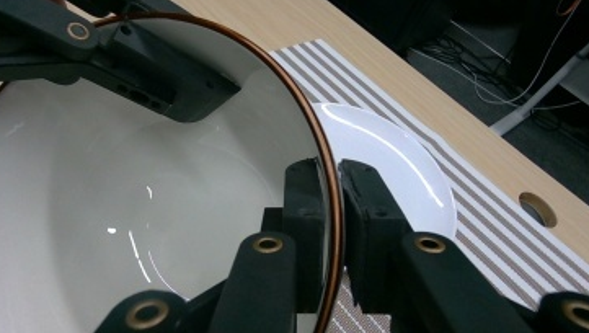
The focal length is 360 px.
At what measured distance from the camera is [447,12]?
191.4 cm

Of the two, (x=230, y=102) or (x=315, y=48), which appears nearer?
(x=230, y=102)

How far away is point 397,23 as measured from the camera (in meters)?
1.66

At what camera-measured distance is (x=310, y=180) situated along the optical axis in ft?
0.28

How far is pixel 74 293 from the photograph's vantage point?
0.13 meters

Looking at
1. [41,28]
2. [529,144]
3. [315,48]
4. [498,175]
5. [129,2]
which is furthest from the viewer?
[529,144]

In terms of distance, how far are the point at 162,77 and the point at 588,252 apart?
492mm

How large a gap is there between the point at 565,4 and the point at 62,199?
5.987 feet

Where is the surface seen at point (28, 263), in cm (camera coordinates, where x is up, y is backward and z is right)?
(-3.5, -12.7, -9.5)

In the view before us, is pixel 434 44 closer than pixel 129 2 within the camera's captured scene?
No

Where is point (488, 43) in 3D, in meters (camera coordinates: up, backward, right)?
(0.733, -2.084, 1.156)

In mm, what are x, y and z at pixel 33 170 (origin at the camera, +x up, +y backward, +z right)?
(-1, -127, -93)

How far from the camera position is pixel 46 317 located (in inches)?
4.74

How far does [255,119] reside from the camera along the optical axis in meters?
0.12

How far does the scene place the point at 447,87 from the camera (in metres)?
1.82

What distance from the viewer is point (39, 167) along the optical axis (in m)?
0.13

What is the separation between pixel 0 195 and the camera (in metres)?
0.12

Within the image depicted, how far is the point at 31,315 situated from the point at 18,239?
0.090 feet

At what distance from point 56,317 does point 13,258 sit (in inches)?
0.99

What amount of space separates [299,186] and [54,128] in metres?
0.10

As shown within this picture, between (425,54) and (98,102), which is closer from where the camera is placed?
(98,102)

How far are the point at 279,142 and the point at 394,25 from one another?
1.75 meters

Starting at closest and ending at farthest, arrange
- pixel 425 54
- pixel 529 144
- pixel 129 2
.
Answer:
pixel 129 2
pixel 529 144
pixel 425 54
